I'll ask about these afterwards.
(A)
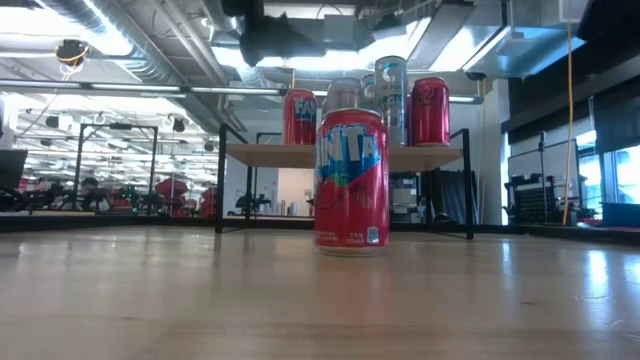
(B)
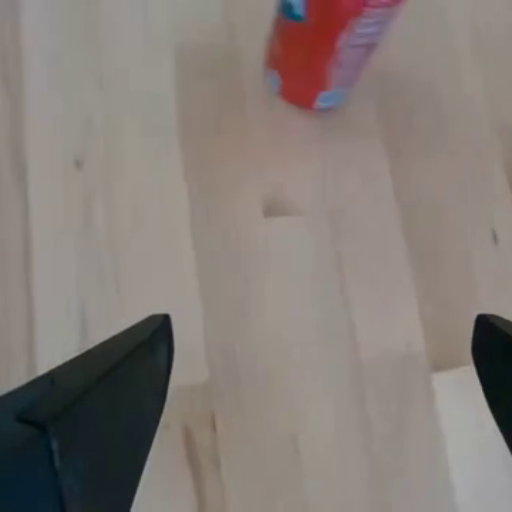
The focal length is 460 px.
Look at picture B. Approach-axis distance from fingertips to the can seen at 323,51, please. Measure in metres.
About 0.191m.
